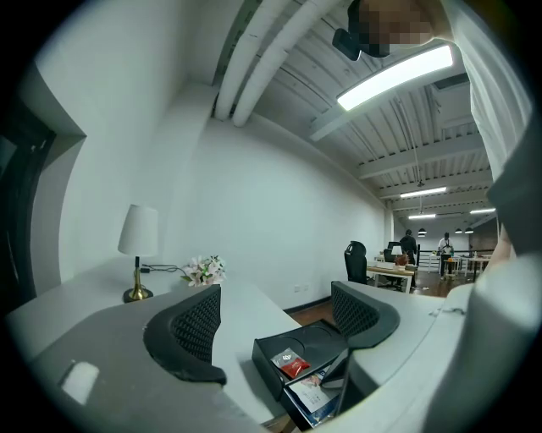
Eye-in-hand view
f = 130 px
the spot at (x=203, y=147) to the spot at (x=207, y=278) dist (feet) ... 4.0
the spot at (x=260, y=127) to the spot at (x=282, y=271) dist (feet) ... 5.9
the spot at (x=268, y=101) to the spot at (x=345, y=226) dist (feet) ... 7.5
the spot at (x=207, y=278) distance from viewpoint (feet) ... 1.5
